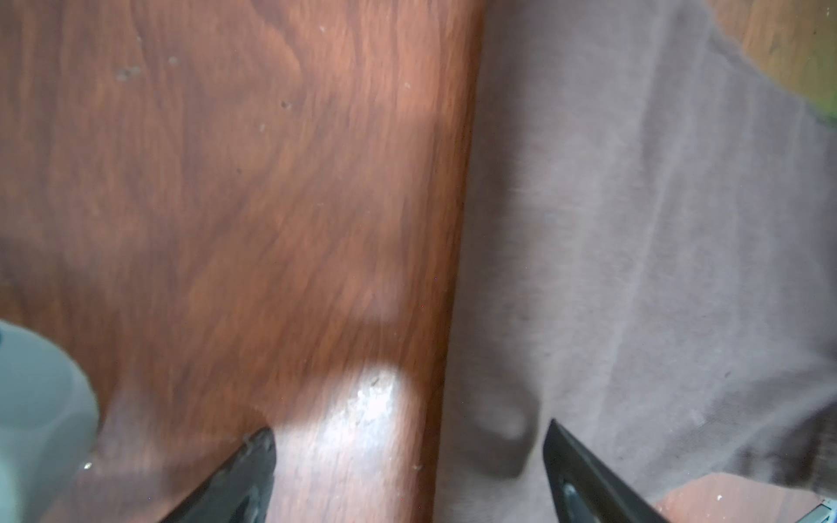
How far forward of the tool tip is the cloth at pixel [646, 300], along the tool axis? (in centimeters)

4.3 centimeters.

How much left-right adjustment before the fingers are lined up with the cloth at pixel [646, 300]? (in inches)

3.9 inches to the right.

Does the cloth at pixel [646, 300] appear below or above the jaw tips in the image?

Above.

